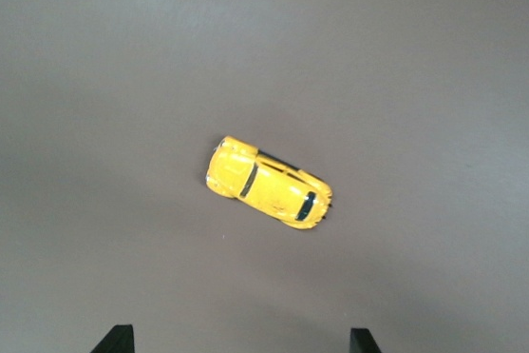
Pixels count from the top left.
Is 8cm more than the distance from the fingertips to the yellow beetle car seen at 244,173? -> no
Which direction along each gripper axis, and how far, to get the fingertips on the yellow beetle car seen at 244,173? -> left by 0.7cm, then up by 6.6cm, then forward by 13.6cm
